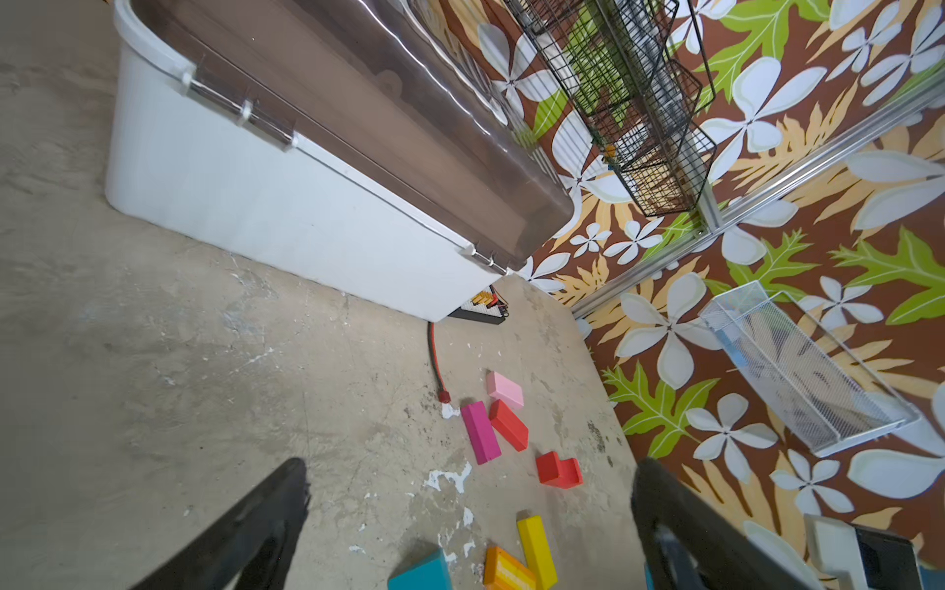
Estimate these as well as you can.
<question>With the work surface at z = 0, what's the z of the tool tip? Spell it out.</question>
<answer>One hundred eighty-eight millimetres</answer>
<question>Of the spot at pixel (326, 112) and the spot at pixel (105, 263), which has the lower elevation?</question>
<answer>The spot at pixel (105, 263)</answer>
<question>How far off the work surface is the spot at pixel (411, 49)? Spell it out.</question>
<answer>Two hundred thirteen millimetres</answer>
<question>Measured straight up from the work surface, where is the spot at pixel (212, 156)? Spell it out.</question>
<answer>Eighty-eight millimetres</answer>
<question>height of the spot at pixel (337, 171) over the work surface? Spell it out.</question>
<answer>One hundred twenty-seven millimetres</answer>
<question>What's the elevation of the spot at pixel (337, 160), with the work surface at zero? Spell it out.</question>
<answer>One hundred thirty-five millimetres</answer>
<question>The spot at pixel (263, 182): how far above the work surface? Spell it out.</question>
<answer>Eighty-nine millimetres</answer>
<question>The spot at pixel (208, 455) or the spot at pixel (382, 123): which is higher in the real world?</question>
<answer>The spot at pixel (382, 123)</answer>
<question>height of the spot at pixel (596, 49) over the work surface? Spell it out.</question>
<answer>Three hundred thirty-one millimetres</answer>
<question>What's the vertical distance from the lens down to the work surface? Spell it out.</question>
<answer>Two hundred sixty millimetres</answer>
